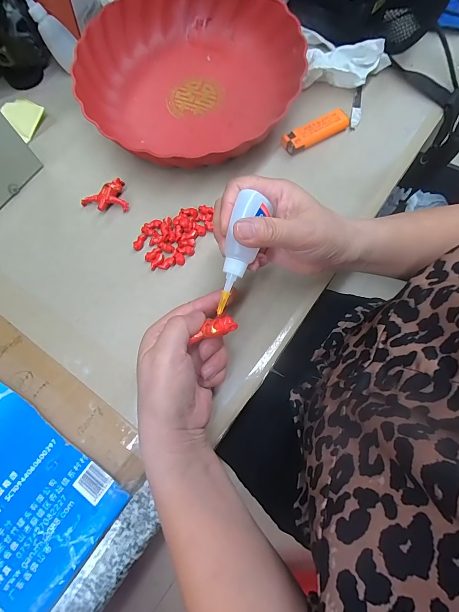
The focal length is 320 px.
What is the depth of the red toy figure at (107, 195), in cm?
33.7
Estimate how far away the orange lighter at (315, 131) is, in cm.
36.2
